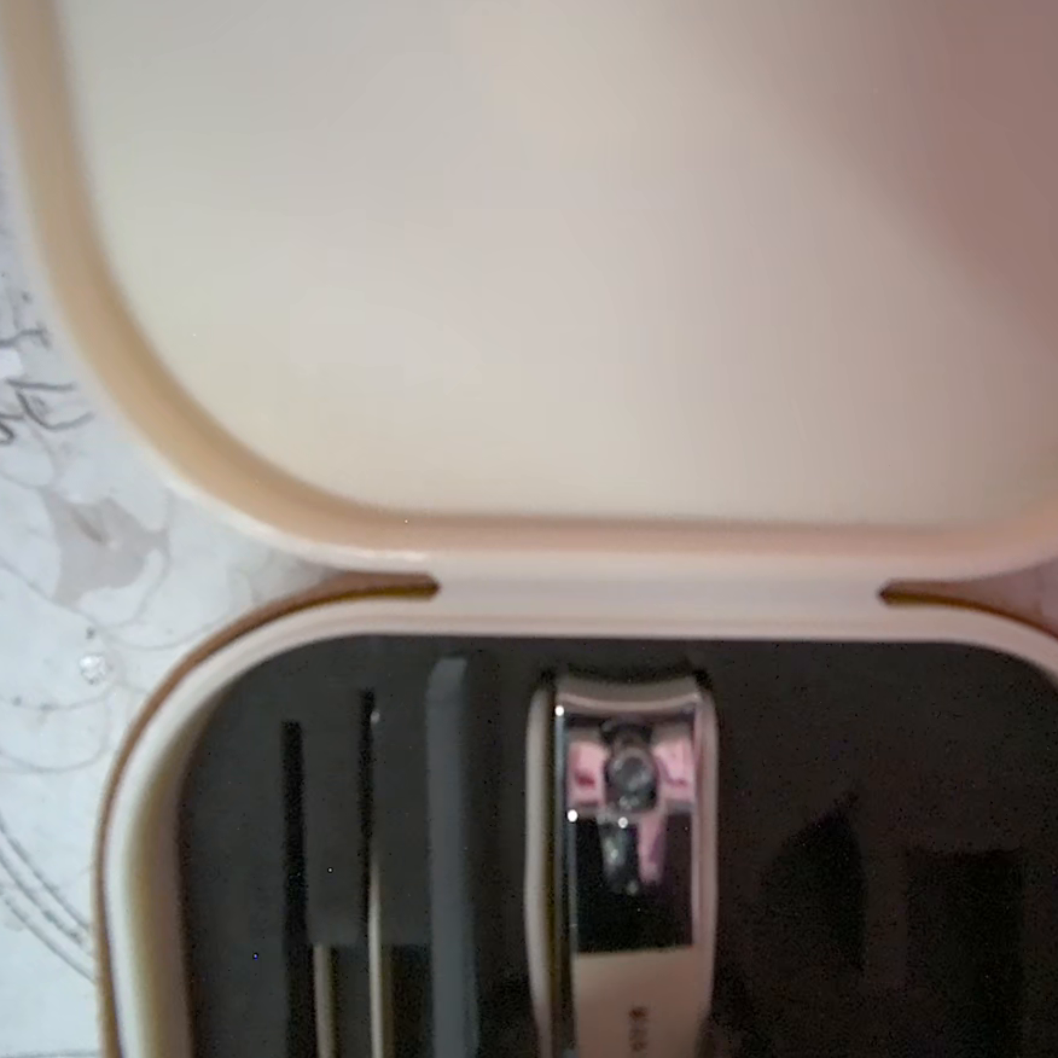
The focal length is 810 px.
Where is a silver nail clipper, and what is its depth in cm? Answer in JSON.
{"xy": [625, 744], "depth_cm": 8.4}
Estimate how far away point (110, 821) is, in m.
0.092
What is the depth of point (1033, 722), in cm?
9.4
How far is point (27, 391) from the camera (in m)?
0.090
